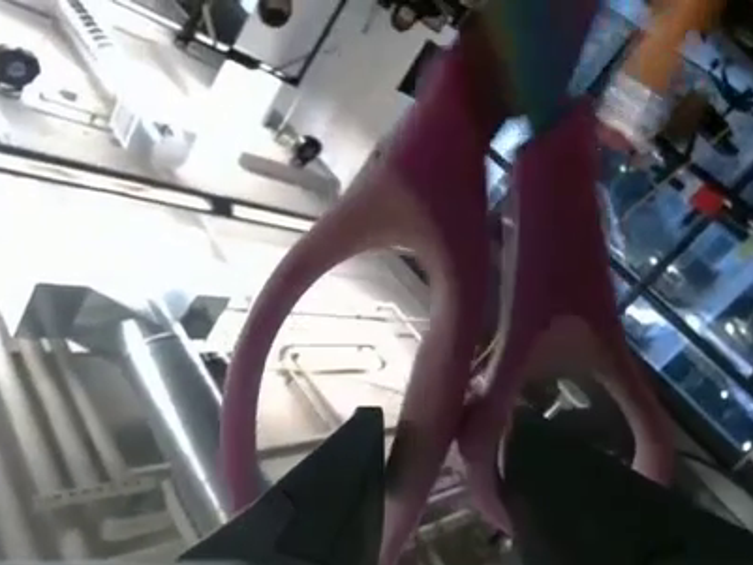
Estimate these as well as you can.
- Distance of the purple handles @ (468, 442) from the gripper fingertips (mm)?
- around 2 millimetres
